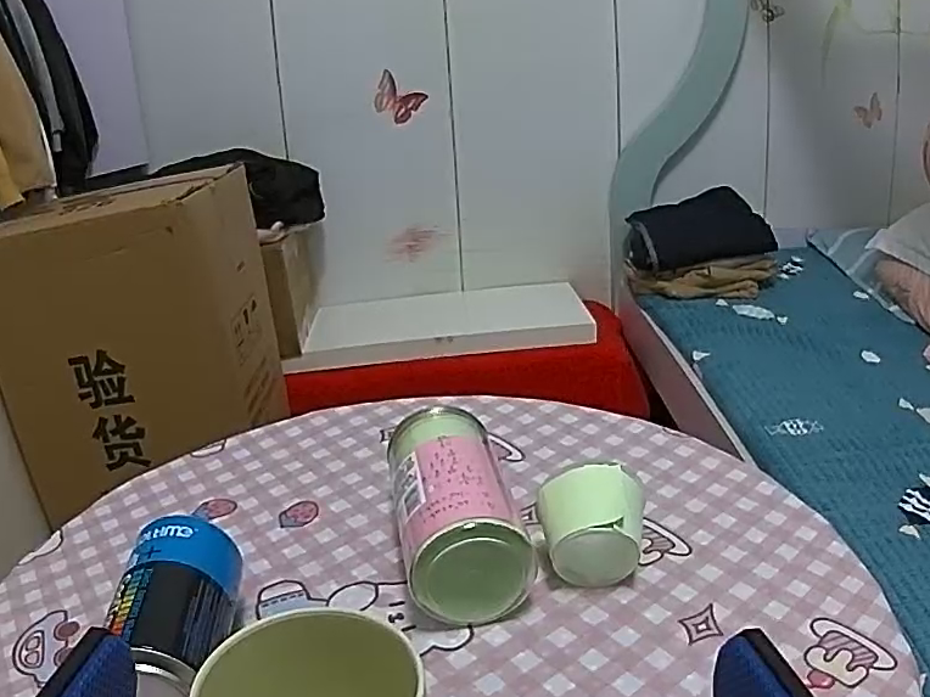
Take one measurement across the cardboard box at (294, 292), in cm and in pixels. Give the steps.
True size ≈ 26.2 cm
Opposite edges: (285, 228), (302, 344)
Apparent size = sqrt((302 - 285)^2 + (344 - 228)^2) = 117 px
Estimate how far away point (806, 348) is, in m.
1.305
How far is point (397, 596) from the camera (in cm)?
42.6
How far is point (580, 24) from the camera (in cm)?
155.0
